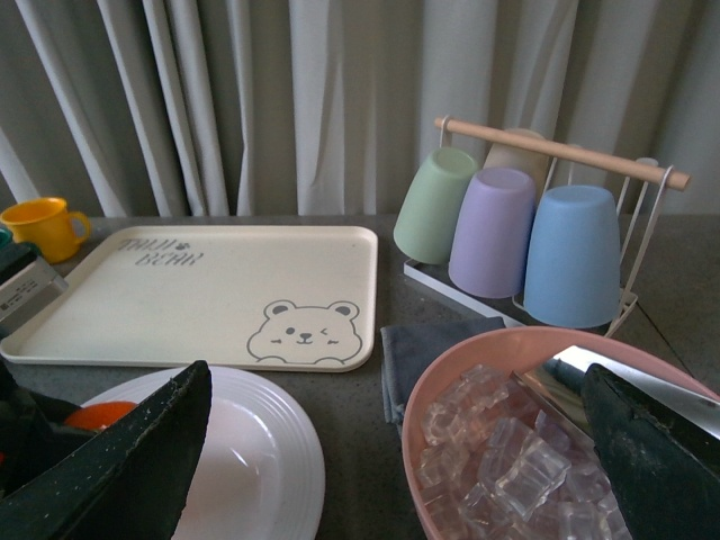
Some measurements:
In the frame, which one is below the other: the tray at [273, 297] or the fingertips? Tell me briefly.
The fingertips appear below the tray at [273, 297] in the frame.
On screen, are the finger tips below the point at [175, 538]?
No.
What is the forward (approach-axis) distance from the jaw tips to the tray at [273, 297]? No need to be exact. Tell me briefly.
357 mm or so.
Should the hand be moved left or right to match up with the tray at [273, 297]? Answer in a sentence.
It's left for the tray at [273, 297].
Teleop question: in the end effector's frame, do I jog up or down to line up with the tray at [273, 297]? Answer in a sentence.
You'd move down.
